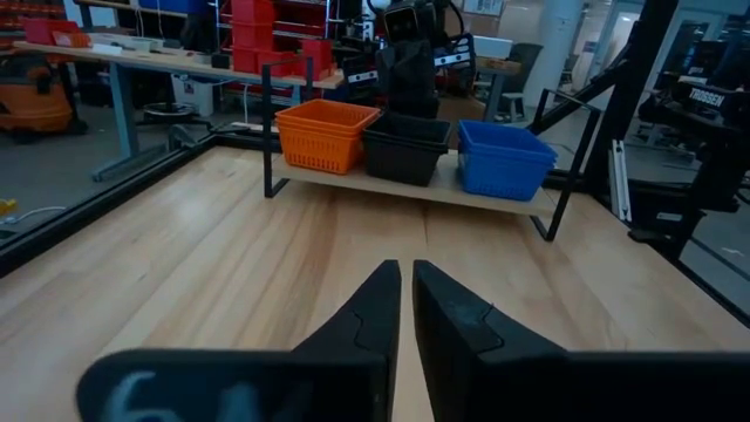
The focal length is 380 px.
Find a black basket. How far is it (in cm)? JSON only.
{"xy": [404, 140], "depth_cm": 49.1}
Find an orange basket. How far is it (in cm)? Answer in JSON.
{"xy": [321, 124], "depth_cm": 49.3}
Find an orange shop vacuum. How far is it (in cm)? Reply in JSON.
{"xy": [38, 111], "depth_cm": 283.7}
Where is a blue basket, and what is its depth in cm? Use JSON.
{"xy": [506, 160], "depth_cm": 49.1}
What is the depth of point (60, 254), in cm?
37.0
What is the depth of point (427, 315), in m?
0.09
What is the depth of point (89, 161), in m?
2.65
